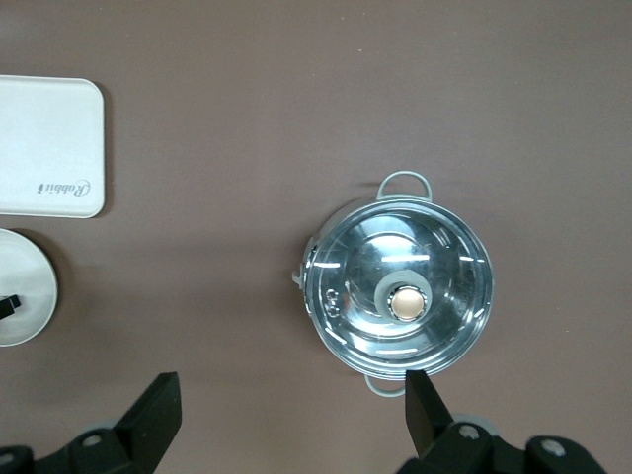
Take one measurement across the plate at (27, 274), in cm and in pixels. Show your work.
Actual size ~ 17.0 cm
Opposite edges: (28, 240), (28, 340)
Apparent size = 340 - 240 = 100 px
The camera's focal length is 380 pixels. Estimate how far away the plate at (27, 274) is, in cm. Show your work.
Distance = focal length * actual size / apparent size = 380 * 17.0 / 100 = 64.6 cm
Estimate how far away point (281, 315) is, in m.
0.637
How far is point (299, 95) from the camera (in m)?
0.597
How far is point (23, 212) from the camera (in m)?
0.627
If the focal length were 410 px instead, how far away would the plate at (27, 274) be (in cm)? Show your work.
Distance = focal length * actual size / apparent size = 410 * 17.0 / 100 = 69.7 cm
